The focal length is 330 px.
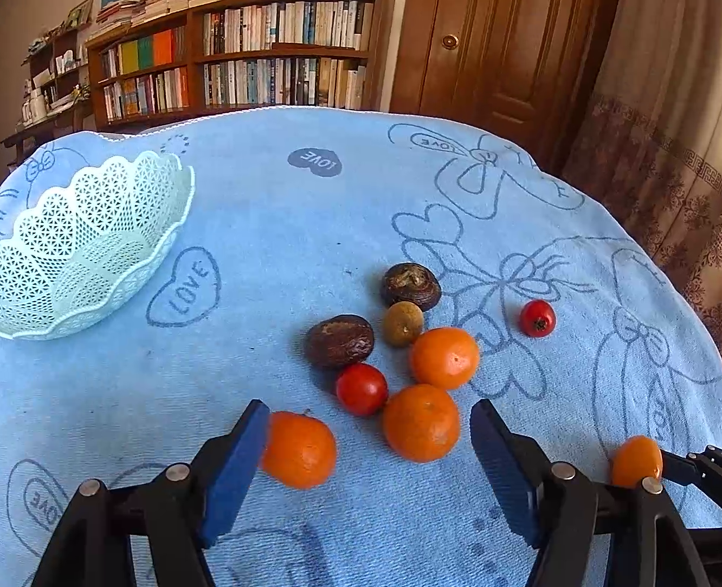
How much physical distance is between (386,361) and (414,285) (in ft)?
0.18

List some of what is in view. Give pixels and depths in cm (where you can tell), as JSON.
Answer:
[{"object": "wooden door", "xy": [495, 44]}, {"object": "bookshelf", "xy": [240, 56], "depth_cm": 107.4}, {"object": "small tan fruit", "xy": [401, 323], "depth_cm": 20.0}, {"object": "mint lattice basket", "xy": [84, 245], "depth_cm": 24.2}, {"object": "curtain", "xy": [707, 180]}]

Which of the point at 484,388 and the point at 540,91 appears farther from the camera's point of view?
the point at 540,91

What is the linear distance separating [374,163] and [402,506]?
364 mm

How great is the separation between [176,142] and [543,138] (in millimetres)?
1408

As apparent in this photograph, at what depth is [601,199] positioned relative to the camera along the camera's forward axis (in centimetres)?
90.3

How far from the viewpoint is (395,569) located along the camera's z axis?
0.375ft

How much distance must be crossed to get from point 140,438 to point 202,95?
1614mm

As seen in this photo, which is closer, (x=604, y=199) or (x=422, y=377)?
(x=422, y=377)

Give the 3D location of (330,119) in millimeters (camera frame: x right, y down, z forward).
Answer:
(-47, -265, 458)

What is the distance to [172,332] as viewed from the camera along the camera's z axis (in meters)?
0.20

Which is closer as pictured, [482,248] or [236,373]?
[236,373]

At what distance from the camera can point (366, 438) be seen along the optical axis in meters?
0.16

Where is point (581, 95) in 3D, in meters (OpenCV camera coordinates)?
(0.906, -0.855, 0.983)

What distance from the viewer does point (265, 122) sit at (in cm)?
42.8

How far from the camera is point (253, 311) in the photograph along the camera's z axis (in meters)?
0.22

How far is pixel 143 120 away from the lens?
1.31 meters

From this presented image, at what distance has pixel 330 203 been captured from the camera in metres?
0.31
